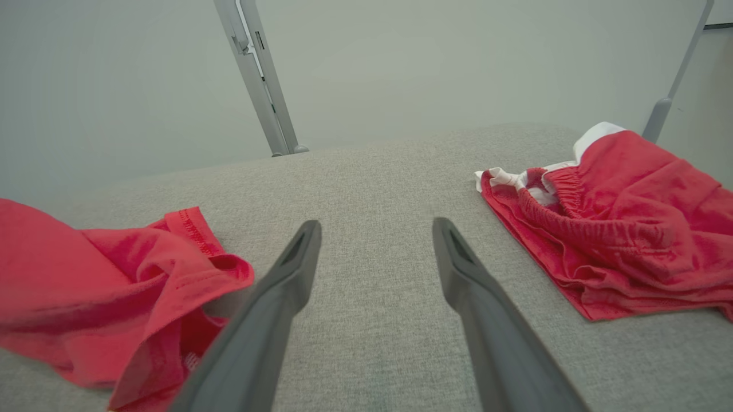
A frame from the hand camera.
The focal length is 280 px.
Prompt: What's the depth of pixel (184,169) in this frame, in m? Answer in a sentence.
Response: The depth of pixel (184,169) is 0.733m.

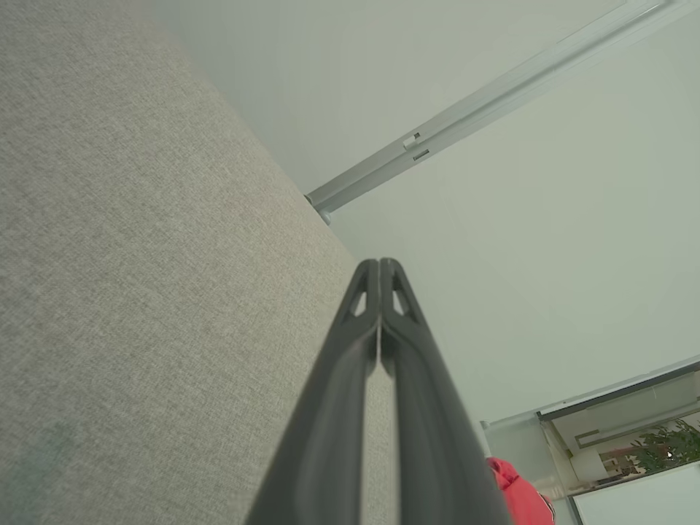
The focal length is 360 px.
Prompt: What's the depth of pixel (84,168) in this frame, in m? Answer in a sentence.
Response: The depth of pixel (84,168) is 0.188m.

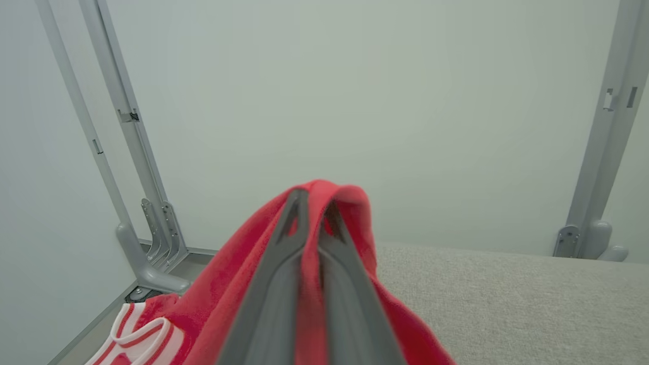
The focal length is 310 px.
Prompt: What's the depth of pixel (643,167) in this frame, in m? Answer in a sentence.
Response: The depth of pixel (643,167) is 0.571m.

